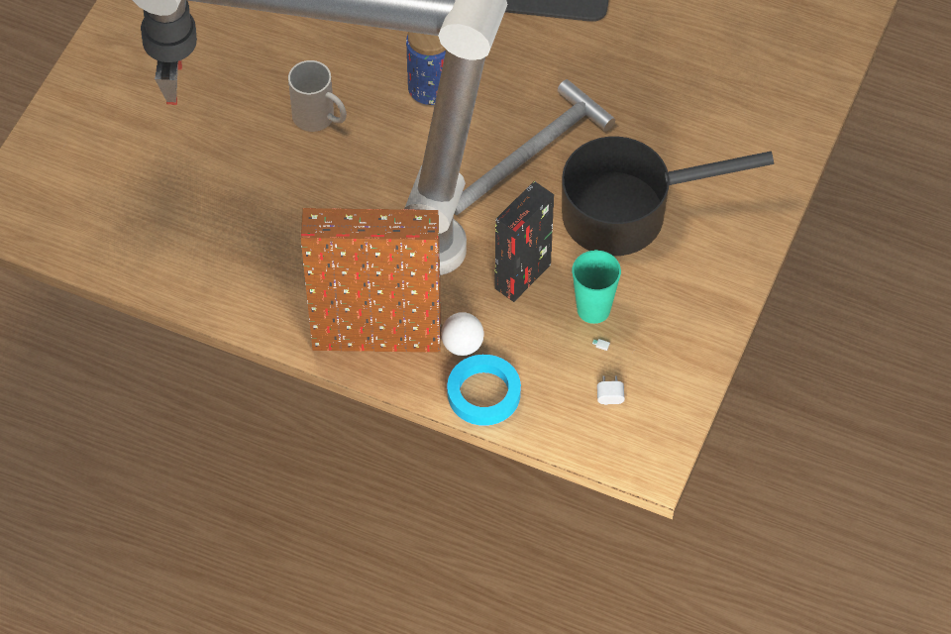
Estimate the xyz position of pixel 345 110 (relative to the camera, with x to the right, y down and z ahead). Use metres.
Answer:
(-0.212, -0.335, 4.118)

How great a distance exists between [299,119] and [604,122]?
1.642 ft

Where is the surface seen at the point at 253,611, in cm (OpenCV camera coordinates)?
(-41.2, 54.6, 469.9)

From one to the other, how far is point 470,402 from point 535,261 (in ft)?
0.824

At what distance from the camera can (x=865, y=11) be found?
4310mm

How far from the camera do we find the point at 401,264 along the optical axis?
147.19 inches

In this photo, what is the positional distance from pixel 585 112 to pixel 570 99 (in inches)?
1.46

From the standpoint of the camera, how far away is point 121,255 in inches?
159.32

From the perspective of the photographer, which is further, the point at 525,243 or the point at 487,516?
the point at 487,516

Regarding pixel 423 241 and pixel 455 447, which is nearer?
pixel 423 241

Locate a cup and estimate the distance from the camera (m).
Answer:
(595, 284), 3.979 m

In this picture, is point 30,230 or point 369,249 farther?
point 30,230

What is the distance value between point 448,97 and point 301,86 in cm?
58.5

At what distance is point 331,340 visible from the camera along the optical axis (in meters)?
3.924

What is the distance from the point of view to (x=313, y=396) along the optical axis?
494.5 centimetres

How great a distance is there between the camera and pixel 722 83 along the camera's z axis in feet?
13.874

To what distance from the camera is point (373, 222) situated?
12.141ft

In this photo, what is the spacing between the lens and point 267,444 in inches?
192.45
